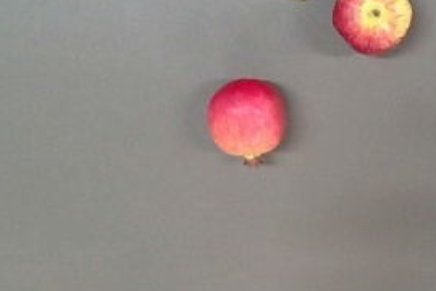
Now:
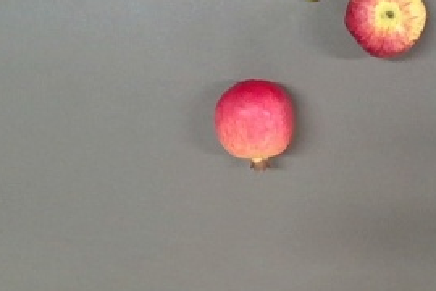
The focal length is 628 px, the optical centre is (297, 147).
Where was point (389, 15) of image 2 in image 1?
[375, 13]
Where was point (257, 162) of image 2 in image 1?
[250, 159]
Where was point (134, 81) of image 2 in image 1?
[129, 82]
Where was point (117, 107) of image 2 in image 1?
[112, 107]
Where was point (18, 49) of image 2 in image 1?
[15, 52]
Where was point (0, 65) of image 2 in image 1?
out of view
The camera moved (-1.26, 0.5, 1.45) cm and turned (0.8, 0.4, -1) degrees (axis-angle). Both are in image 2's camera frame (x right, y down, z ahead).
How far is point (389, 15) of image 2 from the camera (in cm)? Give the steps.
Same point in image 1: (375, 13)
Lens distortion: small
Without the rotation = (375, 13) rotated by (-0.8, -0.4, 1) degrees = (373, 24)
Shift in x = 373 - 389 = -16 px
Pixels from centre = 373 - 297 = 76 px
Depth = (focal length * move right - pixels from centre * move ahead) / shift = (628 * (-1.26) - 76 * 1.45) / (-16) = (-791.28 - 110.2) / (-16) = -901.48 / (-16) = 56.3 cm
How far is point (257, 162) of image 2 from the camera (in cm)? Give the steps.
Same point in image 1: (250, 159)
Lens distortion: small
Without the rotation = (250, 159) rotated by (-0.8, -0.4, 1) degrees = (245, 167)
Shift in x = 245 - 257 = -12 px
Pixels from centre = 245 - 297 = -52 px
Depth = (focal length * move right - pixels from centre * move ahead) / shift = (628 * (-1.26) - (-52) * 1.45) / (-12) = (-791.28 - (-75.4)) / (-12) = -715.88 / (-12) = 59.7 cm
